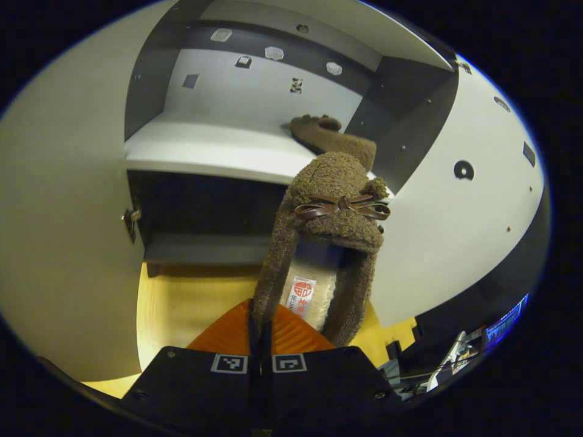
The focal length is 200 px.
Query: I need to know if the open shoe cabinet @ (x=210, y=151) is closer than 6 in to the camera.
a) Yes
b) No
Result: b)
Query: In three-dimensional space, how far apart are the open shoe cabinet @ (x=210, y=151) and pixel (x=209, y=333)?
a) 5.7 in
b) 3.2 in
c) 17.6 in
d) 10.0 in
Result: d)
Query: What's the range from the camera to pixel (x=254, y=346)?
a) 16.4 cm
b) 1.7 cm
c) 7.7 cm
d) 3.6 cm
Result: c)
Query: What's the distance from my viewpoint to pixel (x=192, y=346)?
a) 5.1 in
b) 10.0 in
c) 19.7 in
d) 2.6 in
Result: d)
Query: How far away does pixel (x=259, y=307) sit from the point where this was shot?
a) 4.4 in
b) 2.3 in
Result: a)
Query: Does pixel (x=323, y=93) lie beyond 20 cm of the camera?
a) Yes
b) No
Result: a)
